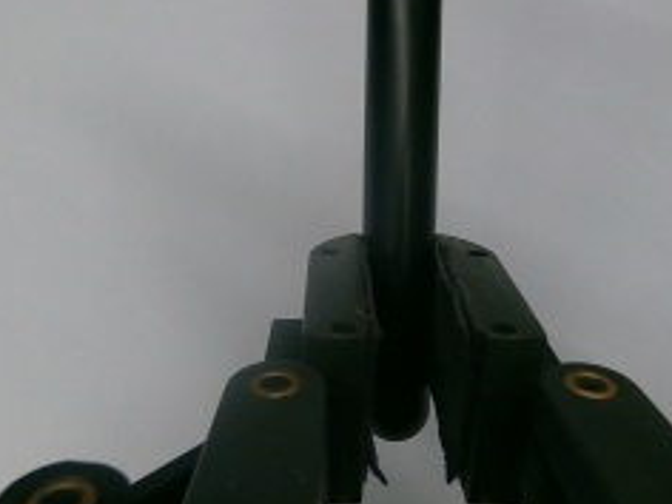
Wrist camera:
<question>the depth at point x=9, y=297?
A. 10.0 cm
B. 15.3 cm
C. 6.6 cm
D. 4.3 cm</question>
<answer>B. 15.3 cm</answer>
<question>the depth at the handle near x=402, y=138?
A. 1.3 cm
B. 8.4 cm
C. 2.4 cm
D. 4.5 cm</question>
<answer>B. 8.4 cm</answer>
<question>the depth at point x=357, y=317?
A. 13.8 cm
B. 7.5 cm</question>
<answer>B. 7.5 cm</answer>
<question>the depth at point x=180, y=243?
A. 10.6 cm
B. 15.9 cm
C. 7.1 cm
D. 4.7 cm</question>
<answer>B. 15.9 cm</answer>
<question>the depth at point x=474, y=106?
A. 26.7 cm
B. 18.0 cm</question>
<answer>B. 18.0 cm</answer>
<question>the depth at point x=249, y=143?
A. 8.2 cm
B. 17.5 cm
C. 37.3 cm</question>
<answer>B. 17.5 cm</answer>
